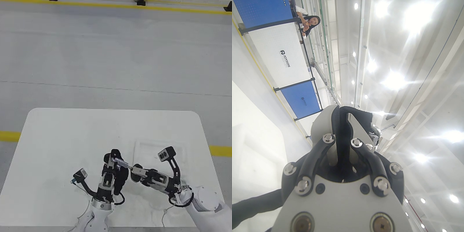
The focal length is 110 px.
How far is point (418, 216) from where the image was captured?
686.3 cm

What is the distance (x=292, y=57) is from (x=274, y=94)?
3.694 feet

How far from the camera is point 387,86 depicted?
4.96 m

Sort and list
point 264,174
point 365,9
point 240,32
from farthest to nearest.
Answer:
point 365,9, point 240,32, point 264,174

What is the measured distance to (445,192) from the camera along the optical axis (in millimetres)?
4408

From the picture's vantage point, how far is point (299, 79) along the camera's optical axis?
9.632ft

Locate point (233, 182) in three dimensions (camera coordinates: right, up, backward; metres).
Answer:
(-0.255, -0.150, -0.202)

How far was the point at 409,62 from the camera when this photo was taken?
3.74 meters

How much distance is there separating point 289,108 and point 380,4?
495.0 cm

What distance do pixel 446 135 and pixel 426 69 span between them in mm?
2457

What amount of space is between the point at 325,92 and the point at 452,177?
8487mm

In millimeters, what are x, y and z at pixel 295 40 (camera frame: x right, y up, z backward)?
(-1207, 1722, -2278)

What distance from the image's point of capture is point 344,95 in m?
8.46

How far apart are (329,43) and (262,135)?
8.16 meters

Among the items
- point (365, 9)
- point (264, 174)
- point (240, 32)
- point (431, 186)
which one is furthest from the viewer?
point (431, 186)

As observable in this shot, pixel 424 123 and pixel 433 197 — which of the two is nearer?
pixel 424 123

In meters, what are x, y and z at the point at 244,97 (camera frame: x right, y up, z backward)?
(-0.407, 0.074, -0.380)

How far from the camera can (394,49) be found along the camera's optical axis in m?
3.94

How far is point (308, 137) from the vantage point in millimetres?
4859

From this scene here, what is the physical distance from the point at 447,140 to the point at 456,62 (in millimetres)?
2619

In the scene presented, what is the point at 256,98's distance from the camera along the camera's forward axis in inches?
70.90

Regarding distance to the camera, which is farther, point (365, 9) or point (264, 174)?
point (365, 9)

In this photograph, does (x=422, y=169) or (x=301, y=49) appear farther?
(x=422, y=169)
